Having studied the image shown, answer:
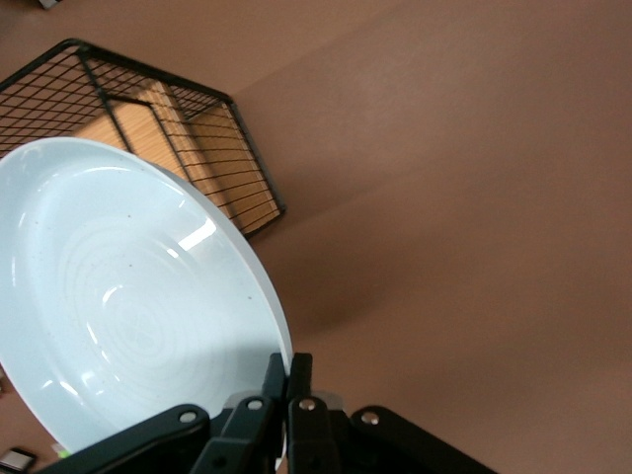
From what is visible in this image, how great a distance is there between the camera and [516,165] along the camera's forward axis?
1.418ft

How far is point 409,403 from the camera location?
0.520 m

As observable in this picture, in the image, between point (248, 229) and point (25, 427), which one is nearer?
point (248, 229)

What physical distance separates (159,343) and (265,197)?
0.298 metres

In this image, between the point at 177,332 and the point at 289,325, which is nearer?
the point at 177,332

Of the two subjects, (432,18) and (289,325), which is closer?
(432,18)

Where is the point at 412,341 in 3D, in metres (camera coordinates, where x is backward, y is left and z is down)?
(-0.500, -0.123, 0.135)

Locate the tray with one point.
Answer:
[189,149]

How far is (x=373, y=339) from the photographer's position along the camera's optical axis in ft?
1.669

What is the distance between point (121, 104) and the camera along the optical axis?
1.021 ft

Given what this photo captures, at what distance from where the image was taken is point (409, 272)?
0.481 meters

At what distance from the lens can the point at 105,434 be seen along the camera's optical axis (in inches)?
8.02

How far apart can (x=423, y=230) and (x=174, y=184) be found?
374 mm

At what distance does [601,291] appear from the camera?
0.446 m

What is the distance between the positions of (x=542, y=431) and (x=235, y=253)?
53.5cm

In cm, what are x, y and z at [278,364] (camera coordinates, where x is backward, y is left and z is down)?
(-14.6, 1.5, 4.8)

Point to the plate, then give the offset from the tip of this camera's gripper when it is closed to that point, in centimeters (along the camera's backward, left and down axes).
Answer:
(118, 295), offset (-2.0, 8.6, -3.2)

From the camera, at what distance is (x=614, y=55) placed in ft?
1.293

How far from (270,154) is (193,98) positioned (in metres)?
0.109
